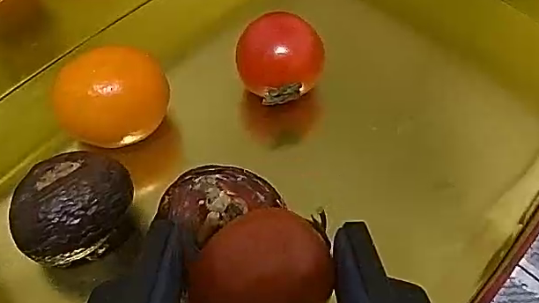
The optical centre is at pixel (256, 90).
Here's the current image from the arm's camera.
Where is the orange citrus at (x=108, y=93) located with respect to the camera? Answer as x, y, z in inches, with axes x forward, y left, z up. 6.5, 1.8, 0.0
